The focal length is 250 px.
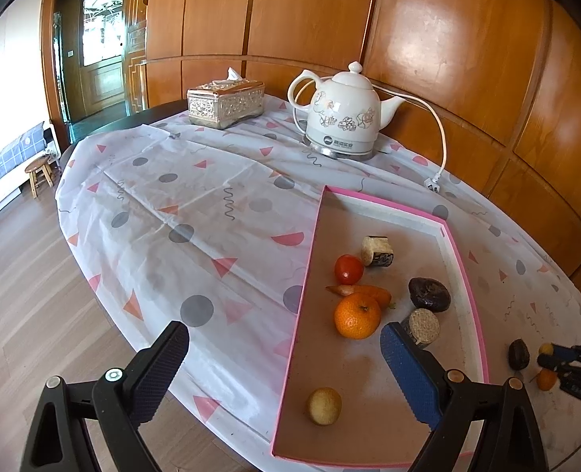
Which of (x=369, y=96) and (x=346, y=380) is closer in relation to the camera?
(x=346, y=380)

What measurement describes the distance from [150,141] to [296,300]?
1.557ft

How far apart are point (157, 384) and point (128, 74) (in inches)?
110.65

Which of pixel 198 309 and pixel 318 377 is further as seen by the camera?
pixel 198 309

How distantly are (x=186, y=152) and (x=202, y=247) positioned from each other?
26.0cm

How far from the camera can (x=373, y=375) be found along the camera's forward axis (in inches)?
6.79

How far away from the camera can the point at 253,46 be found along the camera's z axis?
581 millimetres

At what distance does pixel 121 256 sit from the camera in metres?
0.232

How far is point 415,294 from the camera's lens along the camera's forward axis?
0.712ft

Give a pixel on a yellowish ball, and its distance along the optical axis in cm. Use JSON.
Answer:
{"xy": [325, 406], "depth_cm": 13.3}

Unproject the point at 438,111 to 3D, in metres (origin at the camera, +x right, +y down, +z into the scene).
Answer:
(0.332, -0.285, 0.425)

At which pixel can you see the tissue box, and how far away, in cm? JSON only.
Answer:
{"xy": [226, 101], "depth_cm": 48.2}

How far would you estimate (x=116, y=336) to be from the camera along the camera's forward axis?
2.037ft

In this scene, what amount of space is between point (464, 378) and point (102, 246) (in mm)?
353

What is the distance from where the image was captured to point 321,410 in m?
0.131

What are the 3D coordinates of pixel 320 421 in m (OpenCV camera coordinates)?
(0.021, 0.124, 0.129)

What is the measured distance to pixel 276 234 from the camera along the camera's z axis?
11.15 inches

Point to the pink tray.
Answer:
(399, 387)

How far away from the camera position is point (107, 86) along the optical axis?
2.555m

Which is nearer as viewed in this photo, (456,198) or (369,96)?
(369,96)
